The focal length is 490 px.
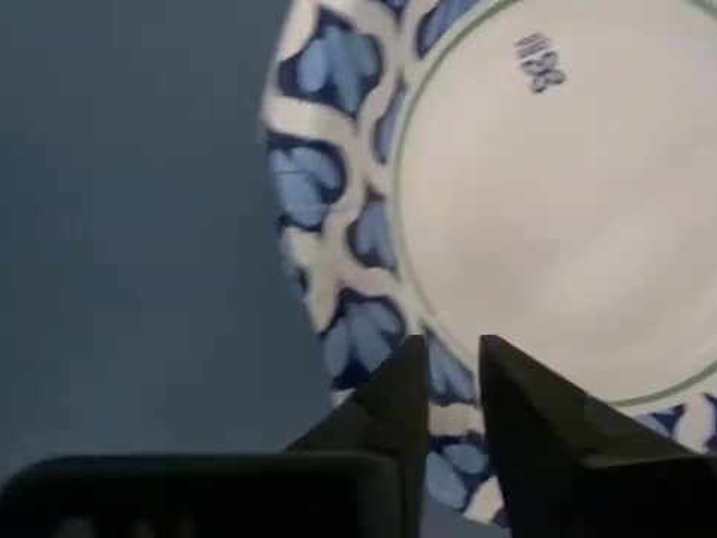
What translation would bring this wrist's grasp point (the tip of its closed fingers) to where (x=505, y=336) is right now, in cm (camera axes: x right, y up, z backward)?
(2.1, 0.1, -2.8)

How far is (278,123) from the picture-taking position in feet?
0.343

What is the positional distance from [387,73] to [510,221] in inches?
2.15

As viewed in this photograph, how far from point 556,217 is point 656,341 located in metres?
0.048

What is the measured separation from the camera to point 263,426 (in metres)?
0.166

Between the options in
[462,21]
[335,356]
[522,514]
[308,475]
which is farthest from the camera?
[462,21]

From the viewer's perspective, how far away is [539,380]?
0.079m

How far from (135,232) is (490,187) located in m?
0.113

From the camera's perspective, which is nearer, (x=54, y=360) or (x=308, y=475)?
(x=308, y=475)

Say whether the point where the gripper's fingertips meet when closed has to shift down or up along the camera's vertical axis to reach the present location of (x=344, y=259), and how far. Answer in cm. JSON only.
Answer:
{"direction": "up", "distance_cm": 2.2}

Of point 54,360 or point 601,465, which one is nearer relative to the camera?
point 601,465

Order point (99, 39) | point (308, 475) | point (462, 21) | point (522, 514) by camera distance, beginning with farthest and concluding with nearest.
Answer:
point (99, 39)
point (462, 21)
point (522, 514)
point (308, 475)

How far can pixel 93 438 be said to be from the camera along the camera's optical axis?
16.5 cm

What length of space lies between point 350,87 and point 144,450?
0.435 feet

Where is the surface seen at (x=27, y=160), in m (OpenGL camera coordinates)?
(-0.102, 0.034, -0.161)

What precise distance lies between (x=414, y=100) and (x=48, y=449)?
0.521 ft

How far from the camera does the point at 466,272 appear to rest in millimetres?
137

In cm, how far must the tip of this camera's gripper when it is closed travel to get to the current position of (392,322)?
1.9

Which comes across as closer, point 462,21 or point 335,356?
point 335,356

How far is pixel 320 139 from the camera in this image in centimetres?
10.7

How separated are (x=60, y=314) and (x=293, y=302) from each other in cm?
7.3

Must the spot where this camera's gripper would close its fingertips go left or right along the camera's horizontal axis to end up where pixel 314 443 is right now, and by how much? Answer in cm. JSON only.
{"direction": "left", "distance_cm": 2.7}

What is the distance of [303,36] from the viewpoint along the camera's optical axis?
0.105 m

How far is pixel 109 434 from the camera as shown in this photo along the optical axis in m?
0.165

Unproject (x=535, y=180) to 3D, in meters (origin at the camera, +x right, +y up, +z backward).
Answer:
(0.053, 0.027, -0.141)

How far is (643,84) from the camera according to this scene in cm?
13.8

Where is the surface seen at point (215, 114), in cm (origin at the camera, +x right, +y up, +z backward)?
(-4.5, 4.9, -16.0)
